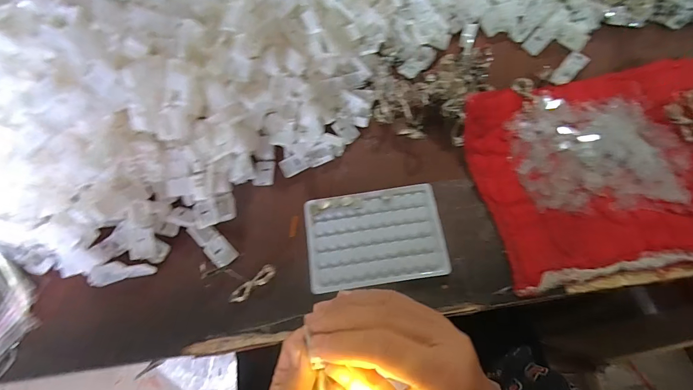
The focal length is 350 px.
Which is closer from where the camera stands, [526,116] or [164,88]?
[164,88]

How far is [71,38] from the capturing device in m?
0.297

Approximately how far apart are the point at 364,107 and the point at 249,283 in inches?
8.71

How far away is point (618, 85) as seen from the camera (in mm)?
387

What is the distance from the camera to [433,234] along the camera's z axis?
34.2 centimetres

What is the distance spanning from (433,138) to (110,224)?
0.348 meters

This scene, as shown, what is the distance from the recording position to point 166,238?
0.359 meters

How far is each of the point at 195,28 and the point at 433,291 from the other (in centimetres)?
32.6

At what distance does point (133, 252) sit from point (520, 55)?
48.7 centimetres

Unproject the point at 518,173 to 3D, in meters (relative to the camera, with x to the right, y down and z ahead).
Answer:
(0.179, -0.023, 0.359)

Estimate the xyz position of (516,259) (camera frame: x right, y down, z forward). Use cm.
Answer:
(16.3, 6.1, 32.9)

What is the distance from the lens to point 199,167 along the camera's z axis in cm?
35.0

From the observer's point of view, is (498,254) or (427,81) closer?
(498,254)

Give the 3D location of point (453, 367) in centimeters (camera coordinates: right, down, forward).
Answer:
(5.9, 9.5, 19.3)

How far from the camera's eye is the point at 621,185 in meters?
0.343

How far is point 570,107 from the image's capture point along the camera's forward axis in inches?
15.06

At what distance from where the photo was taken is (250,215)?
0.370m

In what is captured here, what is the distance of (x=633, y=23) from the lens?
1.353ft

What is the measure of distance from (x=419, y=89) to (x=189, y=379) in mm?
897

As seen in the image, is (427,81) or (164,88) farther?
(427,81)

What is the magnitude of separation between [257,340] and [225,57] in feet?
0.857
